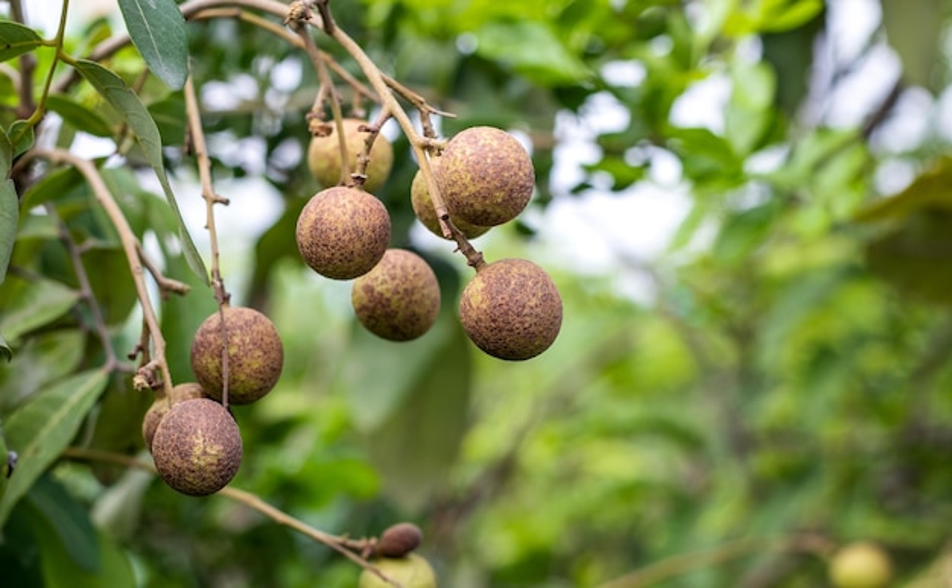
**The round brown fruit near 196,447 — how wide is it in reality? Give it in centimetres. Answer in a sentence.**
To grasp the round brown fruit near 196,447, the gripper must open about 2.3 cm.

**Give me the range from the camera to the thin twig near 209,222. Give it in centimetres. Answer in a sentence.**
Measured from the camera, the thin twig near 209,222 is 45.0 cm away.

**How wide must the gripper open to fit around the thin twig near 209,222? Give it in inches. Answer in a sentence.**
To grasp the thin twig near 209,222, the gripper must open about 0.1 in.

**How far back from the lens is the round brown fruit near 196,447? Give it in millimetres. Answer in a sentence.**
The round brown fruit near 196,447 is at a depth of 419 mm.

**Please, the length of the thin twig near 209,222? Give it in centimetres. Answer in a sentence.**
Physically, the thin twig near 209,222 is about 8.7 cm in length.

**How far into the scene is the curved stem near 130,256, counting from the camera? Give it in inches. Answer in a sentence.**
Measured from the camera, the curved stem near 130,256 is 18.3 in away.

